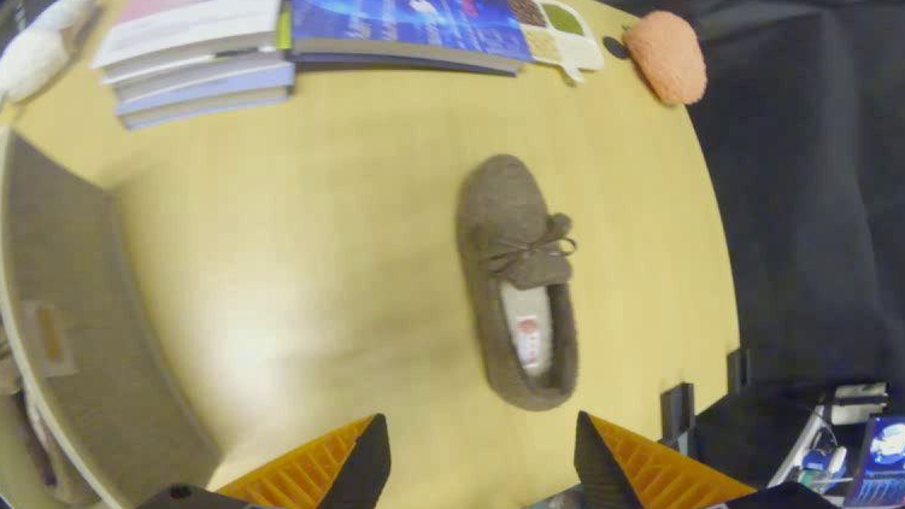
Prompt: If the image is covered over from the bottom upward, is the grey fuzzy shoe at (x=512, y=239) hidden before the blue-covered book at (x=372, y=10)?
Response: yes

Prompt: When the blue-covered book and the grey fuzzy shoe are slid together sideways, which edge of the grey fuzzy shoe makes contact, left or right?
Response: left

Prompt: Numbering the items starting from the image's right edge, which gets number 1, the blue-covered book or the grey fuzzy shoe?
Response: the grey fuzzy shoe

